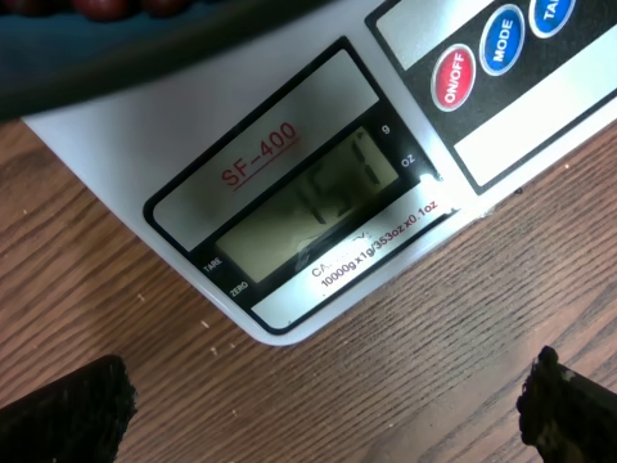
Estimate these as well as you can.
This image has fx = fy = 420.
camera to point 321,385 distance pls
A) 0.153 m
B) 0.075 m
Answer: A) 0.153 m
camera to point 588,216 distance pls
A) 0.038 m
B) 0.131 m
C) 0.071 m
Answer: B) 0.131 m
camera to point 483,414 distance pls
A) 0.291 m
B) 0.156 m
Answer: B) 0.156 m
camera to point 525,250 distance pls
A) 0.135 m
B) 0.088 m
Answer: A) 0.135 m
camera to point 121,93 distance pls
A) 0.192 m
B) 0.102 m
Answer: B) 0.102 m
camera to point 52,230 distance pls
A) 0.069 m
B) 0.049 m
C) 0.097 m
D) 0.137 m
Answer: D) 0.137 m
